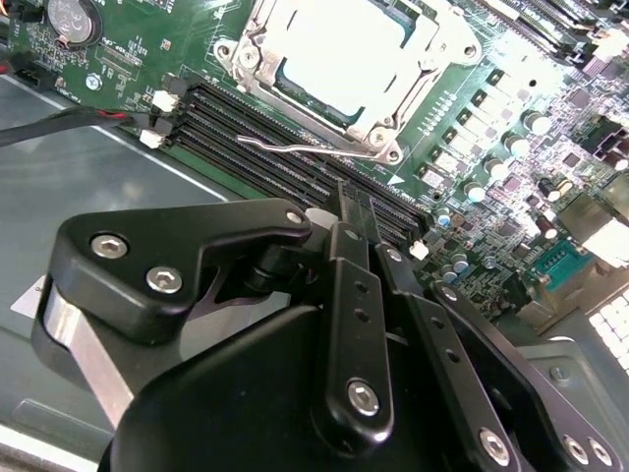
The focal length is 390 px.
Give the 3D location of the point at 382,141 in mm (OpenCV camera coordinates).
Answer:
(33, -44, 185)

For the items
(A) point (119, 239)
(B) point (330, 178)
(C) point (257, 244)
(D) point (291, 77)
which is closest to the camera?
(A) point (119, 239)

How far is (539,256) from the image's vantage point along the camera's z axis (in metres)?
0.213

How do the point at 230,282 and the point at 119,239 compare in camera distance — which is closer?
the point at 119,239

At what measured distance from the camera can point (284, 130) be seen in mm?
192

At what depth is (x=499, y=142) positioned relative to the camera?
0.184m

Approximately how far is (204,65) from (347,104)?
0.070 metres

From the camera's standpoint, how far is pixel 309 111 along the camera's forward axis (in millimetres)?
184

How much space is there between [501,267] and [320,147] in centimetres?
12.4

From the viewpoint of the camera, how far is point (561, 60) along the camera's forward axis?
0.164 metres

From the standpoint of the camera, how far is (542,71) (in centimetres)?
16.7

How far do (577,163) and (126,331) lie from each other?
0.673ft

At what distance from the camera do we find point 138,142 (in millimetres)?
203

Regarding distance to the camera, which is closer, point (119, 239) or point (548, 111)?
point (119, 239)

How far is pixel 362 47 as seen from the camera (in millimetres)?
164

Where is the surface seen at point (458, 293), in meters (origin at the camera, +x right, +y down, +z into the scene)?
(0.047, 0.019, 0.125)

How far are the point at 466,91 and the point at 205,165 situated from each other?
0.437ft

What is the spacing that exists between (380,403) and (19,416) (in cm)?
8.5

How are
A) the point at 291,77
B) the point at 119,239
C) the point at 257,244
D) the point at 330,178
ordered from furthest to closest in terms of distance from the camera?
the point at 330,178
the point at 291,77
the point at 257,244
the point at 119,239

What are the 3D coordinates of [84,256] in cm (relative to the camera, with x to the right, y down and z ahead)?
(-4.1, 0.4, 6.8)

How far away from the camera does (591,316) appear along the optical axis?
0.608 feet

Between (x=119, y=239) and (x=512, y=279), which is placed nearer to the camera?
(x=119, y=239)

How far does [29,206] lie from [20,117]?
63 millimetres
